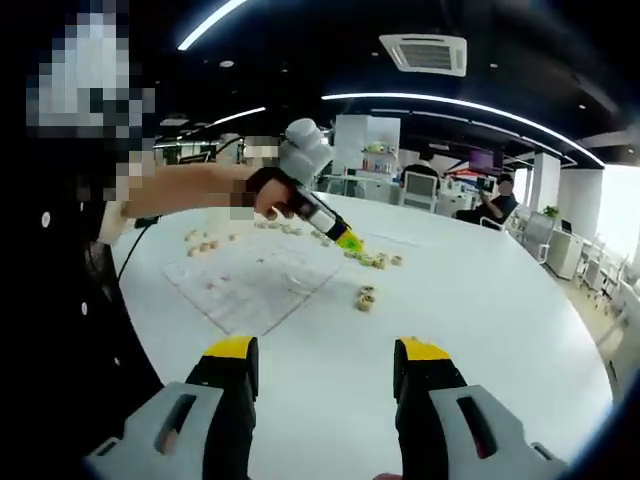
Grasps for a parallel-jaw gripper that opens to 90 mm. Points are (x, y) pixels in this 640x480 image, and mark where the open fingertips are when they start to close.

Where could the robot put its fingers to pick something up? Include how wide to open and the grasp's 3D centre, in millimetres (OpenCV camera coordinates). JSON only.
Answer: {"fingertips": [[353, 297], [380, 302]], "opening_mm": 42, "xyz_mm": [59, 86, 298]}

